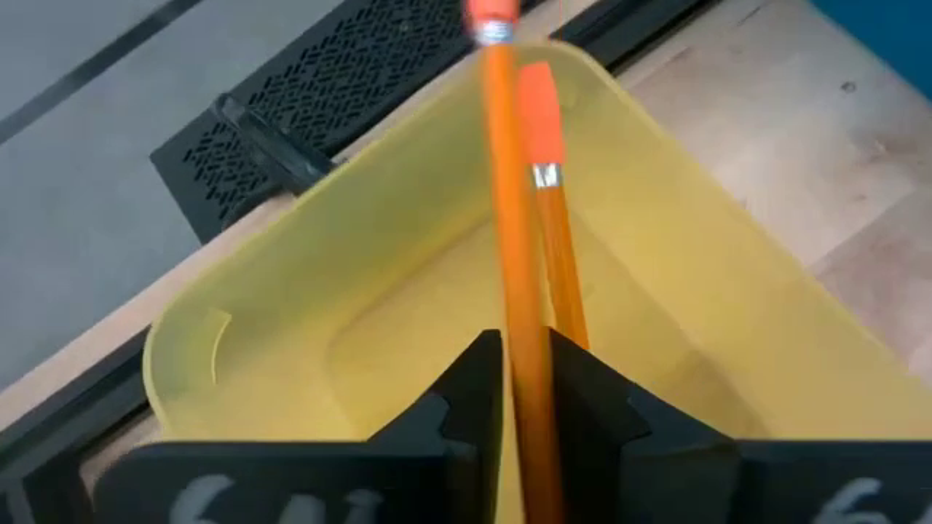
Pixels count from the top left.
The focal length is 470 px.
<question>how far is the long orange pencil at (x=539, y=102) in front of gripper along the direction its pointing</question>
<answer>Looks like 1.3 centimeters.</answer>
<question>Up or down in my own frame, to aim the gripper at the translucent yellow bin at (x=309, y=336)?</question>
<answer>To aim directly at the translucent yellow bin at (x=309, y=336), the end effector must shift, in its own frame, down.</answer>
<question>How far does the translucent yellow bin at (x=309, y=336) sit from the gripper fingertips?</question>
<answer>The fingertips are 8.2 centimeters from the translucent yellow bin at (x=309, y=336).</answer>
